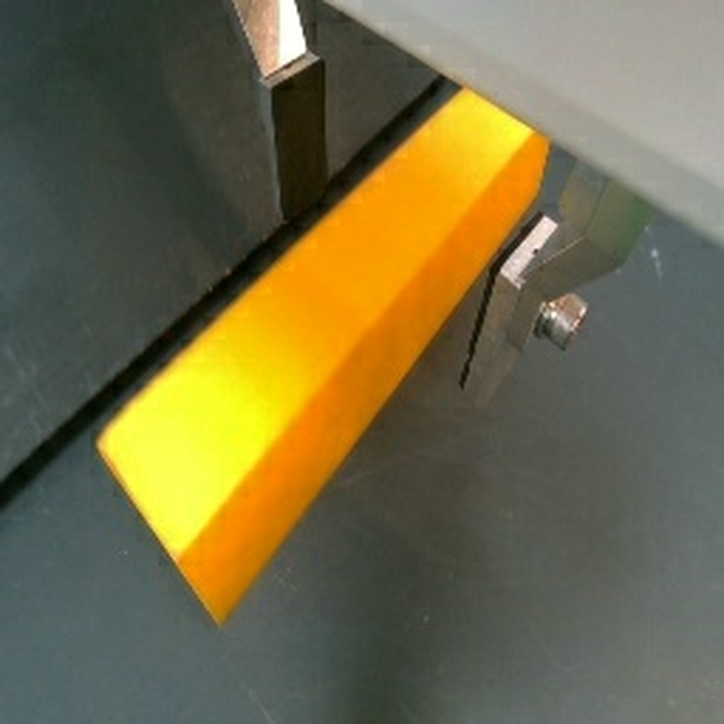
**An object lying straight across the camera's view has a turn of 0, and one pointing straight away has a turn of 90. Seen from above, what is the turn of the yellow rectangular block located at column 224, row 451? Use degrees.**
roughly 50 degrees

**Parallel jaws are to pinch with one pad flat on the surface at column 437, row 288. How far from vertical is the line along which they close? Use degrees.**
roughly 89 degrees

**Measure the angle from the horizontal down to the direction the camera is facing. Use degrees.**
roughly 50 degrees

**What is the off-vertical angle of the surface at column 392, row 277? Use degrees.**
roughly 89 degrees

